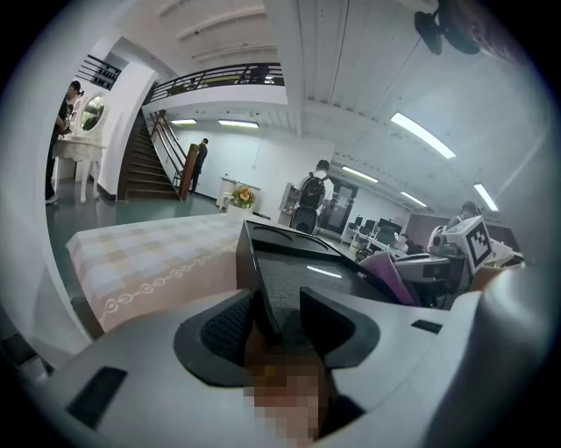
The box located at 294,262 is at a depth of 195 mm.
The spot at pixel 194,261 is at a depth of 214 mm.
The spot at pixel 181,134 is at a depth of 3626 mm.
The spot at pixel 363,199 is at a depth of 4338 mm.
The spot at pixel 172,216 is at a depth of 1711 mm.
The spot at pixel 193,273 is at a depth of 185 mm.
